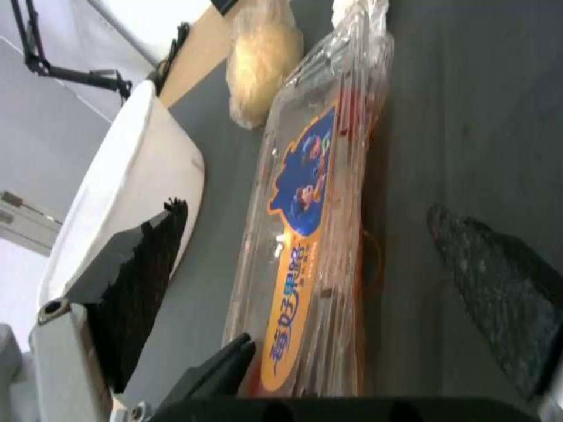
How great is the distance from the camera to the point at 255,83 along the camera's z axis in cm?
27.6

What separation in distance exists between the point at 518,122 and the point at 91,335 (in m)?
0.190

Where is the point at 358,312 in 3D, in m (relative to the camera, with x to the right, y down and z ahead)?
(0.039, 0.040, 0.150)

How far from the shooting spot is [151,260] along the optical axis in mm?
97

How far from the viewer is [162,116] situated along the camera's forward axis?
0.314 m

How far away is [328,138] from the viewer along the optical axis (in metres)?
0.171

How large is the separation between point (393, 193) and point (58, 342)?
0.164m

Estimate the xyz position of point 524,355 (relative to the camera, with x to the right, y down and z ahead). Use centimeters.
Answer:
(6.4, 2.9, 7.5)

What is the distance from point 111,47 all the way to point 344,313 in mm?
1125

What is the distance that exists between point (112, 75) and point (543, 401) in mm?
933

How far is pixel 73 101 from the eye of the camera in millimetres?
1132

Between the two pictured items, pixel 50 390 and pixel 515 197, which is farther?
pixel 515 197

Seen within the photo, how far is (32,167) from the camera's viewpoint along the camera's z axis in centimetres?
93.0

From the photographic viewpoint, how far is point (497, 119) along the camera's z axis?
0.490 ft

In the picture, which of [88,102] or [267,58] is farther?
[88,102]

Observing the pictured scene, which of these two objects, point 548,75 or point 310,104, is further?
point 310,104

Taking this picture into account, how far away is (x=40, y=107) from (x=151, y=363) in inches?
43.70

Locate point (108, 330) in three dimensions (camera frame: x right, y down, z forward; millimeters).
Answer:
(-46, 24, 76)

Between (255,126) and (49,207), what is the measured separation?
959 millimetres

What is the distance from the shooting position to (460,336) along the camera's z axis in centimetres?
12.9

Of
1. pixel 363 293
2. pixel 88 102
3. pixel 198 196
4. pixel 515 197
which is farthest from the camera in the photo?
pixel 88 102

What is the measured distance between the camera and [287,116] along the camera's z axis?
212 mm

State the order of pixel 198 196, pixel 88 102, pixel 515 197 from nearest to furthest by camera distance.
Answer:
pixel 515 197, pixel 198 196, pixel 88 102
